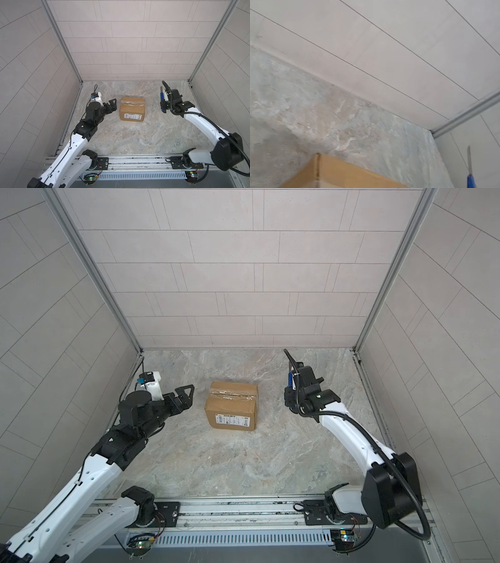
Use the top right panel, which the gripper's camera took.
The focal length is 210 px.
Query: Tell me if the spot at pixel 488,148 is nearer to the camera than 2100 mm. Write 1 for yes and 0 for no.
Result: 1
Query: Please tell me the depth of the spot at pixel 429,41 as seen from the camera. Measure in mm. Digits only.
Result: 666
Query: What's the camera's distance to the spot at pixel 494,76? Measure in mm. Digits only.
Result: 833
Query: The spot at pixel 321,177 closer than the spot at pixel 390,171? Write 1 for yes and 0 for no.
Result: 1
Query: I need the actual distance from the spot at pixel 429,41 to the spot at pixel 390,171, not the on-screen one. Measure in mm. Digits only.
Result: 358
